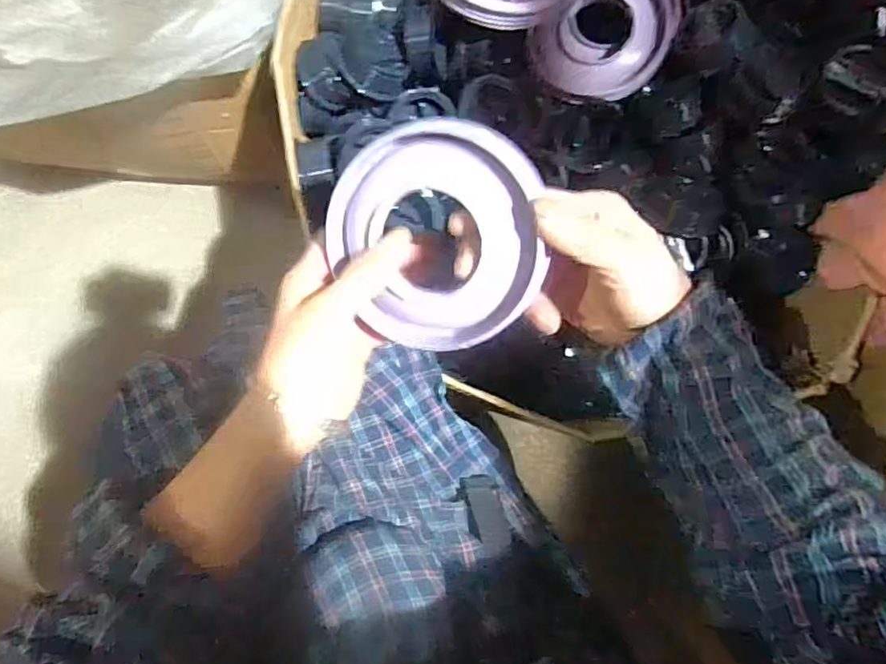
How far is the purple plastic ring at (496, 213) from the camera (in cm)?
33.2
